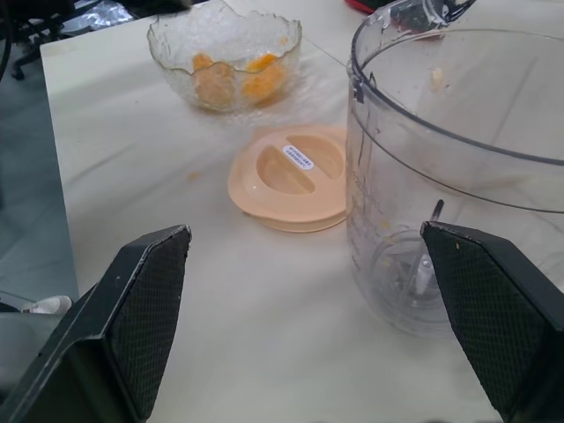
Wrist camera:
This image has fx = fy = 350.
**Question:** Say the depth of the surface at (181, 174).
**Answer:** Around 37 centimetres.

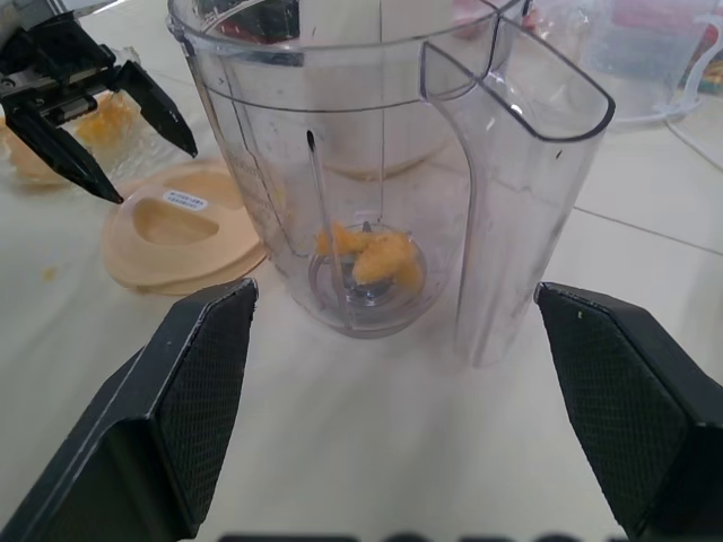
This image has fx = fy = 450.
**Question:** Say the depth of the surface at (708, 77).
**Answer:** Around 43 centimetres.

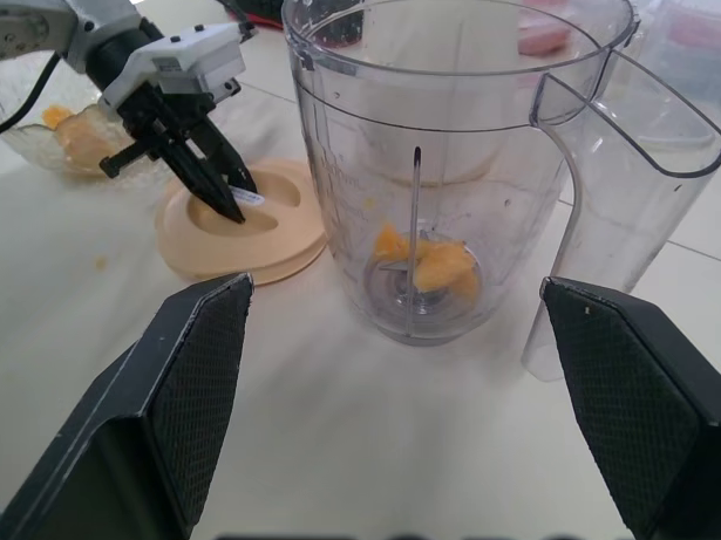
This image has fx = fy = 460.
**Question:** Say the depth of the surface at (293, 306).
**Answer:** Around 31 centimetres.

